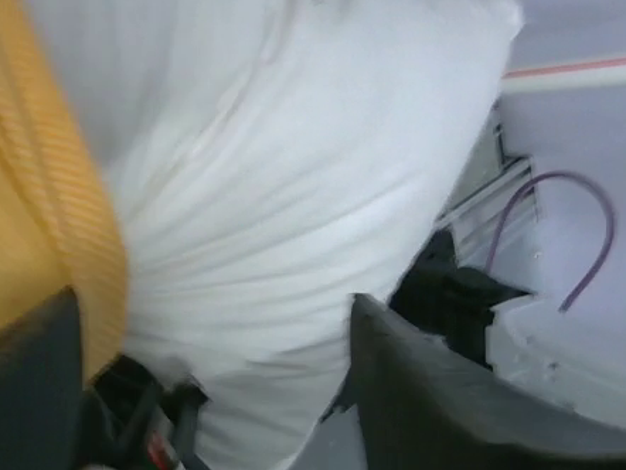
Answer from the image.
Question: Is the white pillow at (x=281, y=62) to the gripper's left or to its right?
Answer: right

Question: At what distance from the camera does the white pillow appear?
Answer: 25.8 centimetres

